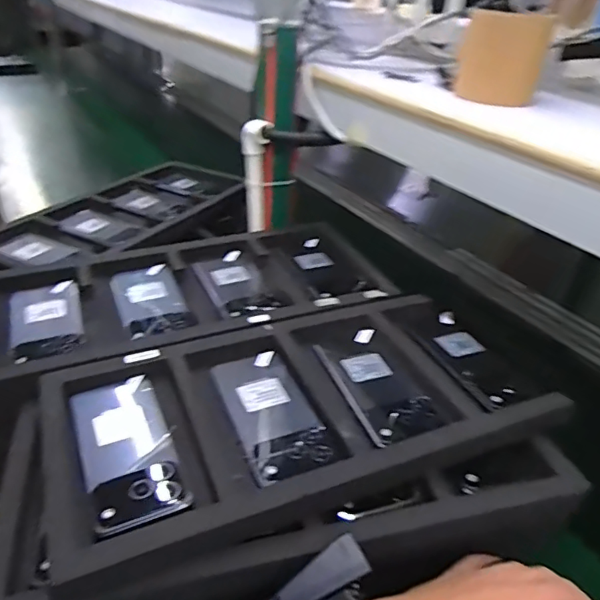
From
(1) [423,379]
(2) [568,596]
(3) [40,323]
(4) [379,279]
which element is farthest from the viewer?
(4) [379,279]

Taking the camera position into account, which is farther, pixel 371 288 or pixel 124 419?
pixel 371 288

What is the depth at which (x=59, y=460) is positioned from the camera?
42.1 cm

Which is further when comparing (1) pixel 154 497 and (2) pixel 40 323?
(2) pixel 40 323

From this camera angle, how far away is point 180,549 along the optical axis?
0.37 meters

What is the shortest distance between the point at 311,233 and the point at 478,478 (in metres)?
0.44

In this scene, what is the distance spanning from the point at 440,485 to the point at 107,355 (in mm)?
345

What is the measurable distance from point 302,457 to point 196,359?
0.16 metres

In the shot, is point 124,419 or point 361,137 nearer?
point 124,419

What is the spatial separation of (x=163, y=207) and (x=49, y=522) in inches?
27.18

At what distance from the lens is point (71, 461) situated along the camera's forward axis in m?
0.42

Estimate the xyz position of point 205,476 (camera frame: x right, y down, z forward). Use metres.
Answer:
(-0.077, 0.144, 0.418)

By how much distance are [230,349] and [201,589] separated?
0.23 meters

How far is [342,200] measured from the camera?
1362 millimetres

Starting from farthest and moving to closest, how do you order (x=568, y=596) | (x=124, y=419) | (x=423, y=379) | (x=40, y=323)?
1. (x=40, y=323)
2. (x=423, y=379)
3. (x=124, y=419)
4. (x=568, y=596)

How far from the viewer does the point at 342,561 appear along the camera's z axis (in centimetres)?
36.1

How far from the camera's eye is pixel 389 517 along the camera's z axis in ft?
1.37

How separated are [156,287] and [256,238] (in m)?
0.17

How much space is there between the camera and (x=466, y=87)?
1.840 ft

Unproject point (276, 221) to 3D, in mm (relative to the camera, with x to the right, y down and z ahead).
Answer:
(-36, -118, 787)

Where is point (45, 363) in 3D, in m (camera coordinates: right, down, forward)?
(-0.258, 0.065, 0.521)

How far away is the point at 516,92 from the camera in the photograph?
54.3 cm

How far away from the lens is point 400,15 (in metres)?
0.82
